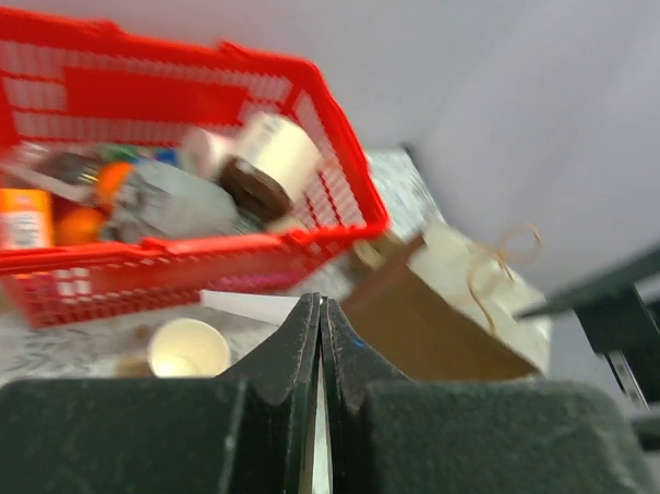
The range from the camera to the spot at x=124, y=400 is 0.032 meters.
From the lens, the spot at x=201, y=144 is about 0.654 meters away.
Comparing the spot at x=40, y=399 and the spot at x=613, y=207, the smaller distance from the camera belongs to the spot at x=40, y=399.
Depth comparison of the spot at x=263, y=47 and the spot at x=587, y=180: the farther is the spot at x=587, y=180.
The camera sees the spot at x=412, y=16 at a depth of 0.756 meters.
